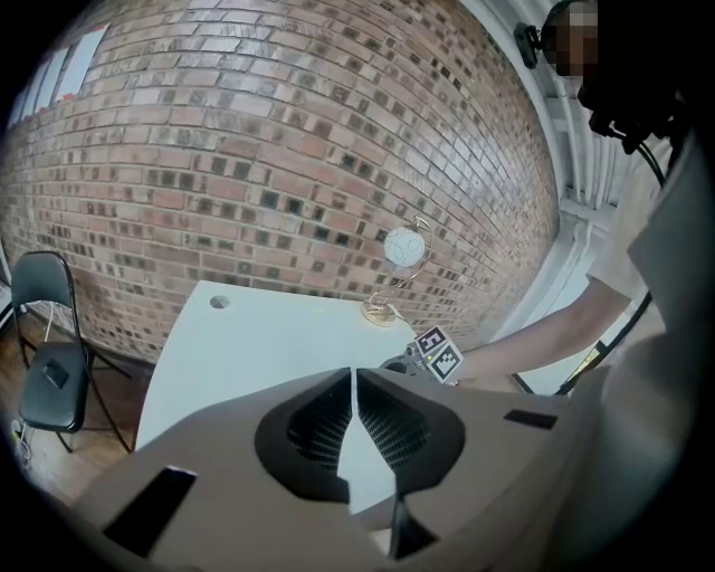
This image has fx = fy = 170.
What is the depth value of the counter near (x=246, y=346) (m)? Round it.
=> 0.34 metres.
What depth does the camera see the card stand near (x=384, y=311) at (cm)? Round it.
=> 68 centimetres.
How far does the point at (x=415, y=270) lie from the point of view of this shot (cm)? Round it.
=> 80 centimetres.
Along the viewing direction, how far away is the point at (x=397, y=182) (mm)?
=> 535 millimetres.
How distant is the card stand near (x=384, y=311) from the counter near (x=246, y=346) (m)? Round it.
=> 0.51 metres.
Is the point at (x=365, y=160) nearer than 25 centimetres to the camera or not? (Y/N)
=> N.
